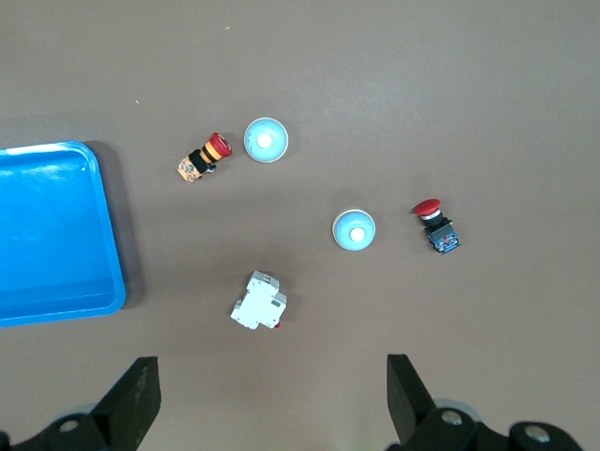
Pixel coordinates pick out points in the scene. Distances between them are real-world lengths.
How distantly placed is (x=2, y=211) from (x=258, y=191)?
0.40 m

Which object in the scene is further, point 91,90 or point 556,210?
point 556,210

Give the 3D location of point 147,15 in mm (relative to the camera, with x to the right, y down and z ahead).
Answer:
(-211, -291, 530)

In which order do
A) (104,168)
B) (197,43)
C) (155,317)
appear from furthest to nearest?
(155,317) → (104,168) → (197,43)

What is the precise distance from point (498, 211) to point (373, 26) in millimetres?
328

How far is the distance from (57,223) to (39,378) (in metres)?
0.28

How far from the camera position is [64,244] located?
599mm

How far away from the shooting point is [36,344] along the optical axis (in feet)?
2.09

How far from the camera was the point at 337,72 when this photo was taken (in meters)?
0.55

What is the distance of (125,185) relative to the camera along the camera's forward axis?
0.58 metres

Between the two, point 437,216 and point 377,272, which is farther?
point 377,272

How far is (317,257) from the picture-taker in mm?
606

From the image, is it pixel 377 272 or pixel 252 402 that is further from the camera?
pixel 252 402

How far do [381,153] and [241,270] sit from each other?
0.916 ft

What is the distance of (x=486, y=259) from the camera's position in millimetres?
605

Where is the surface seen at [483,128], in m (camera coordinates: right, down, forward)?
(0.267, -0.142, 0.562)

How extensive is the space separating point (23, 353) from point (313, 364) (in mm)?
484

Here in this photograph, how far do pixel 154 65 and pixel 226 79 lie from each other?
104 mm

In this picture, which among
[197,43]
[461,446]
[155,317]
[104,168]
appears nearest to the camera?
[461,446]

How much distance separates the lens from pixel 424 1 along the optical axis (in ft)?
1.73

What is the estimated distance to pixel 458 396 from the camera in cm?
65.7

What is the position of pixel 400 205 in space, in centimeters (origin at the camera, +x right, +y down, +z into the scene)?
(15.2, -3.0, 58.8)

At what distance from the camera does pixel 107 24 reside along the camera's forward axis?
0.53 meters
